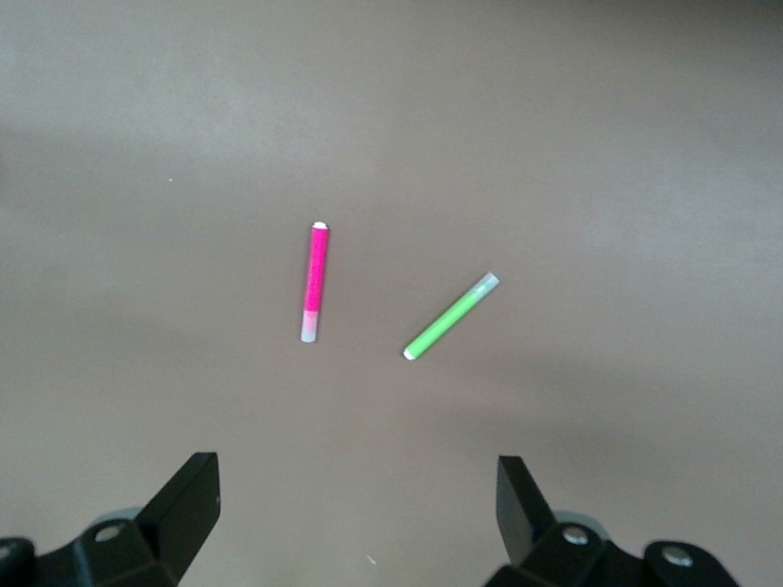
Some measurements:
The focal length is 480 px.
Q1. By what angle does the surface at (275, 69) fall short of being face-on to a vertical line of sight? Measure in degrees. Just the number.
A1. 0

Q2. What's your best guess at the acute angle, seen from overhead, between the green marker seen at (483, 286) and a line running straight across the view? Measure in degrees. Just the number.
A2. 44

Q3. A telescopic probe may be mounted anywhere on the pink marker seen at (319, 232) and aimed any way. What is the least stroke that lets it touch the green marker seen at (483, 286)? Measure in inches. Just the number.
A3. 4.0

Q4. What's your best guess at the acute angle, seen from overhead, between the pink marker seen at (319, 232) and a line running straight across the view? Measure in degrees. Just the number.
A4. 82

